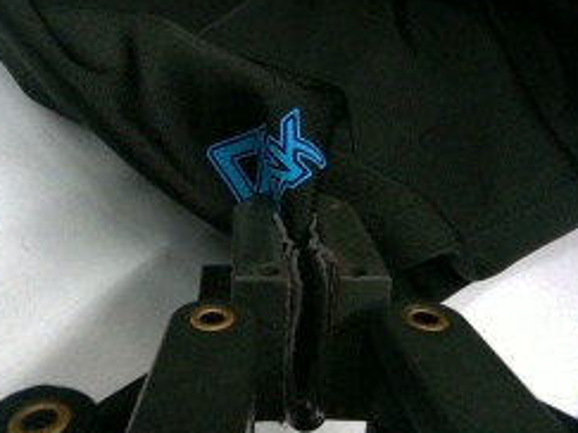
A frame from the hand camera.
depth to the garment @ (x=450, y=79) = 174 mm
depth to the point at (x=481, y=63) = 181 mm
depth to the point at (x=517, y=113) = 175 mm
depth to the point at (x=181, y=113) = 114 mm
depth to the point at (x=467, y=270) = 144 mm
